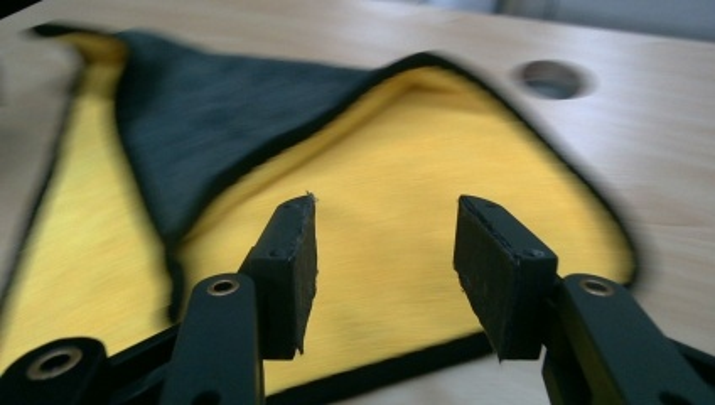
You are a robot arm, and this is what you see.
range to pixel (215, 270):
18 centimeters
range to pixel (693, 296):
16 centimeters
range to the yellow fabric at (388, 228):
19 centimeters
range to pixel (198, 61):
30 centimeters
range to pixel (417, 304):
16 centimeters
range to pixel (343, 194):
21 centimeters
